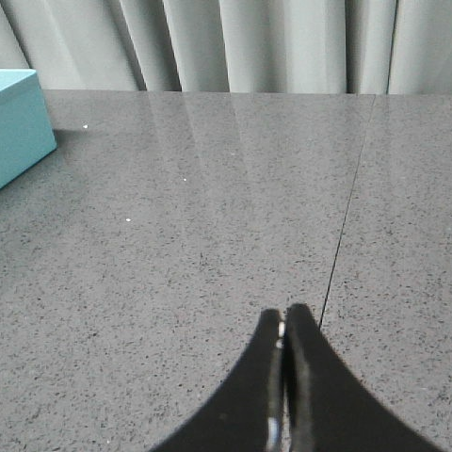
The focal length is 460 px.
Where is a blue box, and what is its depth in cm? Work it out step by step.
Location: (17, 129)
Opposite edges: (19, 70), (19, 173)
Size in the image = 173 − 70 = 103 px
Real size ≈ 12.9 cm
Distance = focal length × real size ÷ size in the image = 460 × 12.9 ÷ 103 = 57.6 cm
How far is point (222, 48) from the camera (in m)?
0.756
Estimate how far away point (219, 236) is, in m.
0.437
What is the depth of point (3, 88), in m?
0.523
